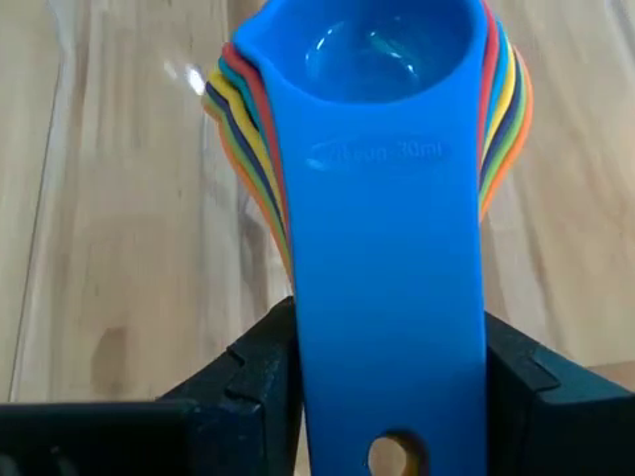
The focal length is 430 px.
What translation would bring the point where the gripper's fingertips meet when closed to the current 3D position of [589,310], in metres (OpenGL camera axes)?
(0.094, -0.010, -0.058)

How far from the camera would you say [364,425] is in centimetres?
7.5

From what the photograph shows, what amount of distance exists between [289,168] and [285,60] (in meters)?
0.027

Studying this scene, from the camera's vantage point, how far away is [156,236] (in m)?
0.212

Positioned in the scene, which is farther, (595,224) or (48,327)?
(48,327)

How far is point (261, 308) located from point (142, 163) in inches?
4.06

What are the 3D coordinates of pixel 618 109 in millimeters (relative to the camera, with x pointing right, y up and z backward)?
(137, 59, -190)

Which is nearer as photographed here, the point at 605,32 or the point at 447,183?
the point at 447,183

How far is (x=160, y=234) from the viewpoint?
8.32 inches

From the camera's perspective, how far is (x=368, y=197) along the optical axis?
0.252 feet

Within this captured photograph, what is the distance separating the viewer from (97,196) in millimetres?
225

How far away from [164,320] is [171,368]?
22mm

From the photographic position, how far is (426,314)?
0.073m

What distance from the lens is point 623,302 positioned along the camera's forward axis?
0.542 ft

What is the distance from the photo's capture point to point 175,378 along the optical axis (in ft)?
0.617

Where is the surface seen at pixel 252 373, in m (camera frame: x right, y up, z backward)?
(-0.010, -0.021, -0.066)

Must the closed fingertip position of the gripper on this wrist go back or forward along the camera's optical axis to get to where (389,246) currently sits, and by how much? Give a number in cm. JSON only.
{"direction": "back", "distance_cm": 3.4}

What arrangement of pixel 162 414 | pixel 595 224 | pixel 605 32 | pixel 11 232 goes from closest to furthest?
pixel 162 414 < pixel 595 224 < pixel 605 32 < pixel 11 232

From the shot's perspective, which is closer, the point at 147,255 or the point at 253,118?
the point at 253,118

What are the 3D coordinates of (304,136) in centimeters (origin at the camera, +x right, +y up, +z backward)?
(-0.2, 1.9, -8.0)

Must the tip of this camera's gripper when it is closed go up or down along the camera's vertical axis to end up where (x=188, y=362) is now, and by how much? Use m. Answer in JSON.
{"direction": "down", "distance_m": 0.036}

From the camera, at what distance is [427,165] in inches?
3.00

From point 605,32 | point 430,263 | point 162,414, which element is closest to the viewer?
point 162,414

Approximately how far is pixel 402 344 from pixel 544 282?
0.127 meters

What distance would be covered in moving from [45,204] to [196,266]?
0.315ft

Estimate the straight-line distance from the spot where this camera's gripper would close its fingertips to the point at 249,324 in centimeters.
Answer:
9.4
